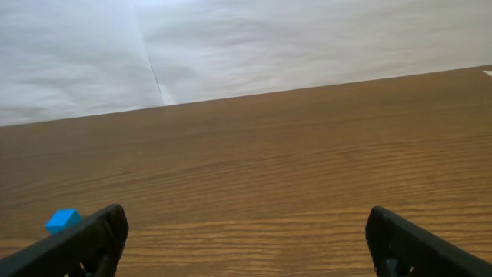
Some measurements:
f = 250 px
How much space is there between your fingertips and the small blue block near (65, 218)?
Approximately 32.5 cm.
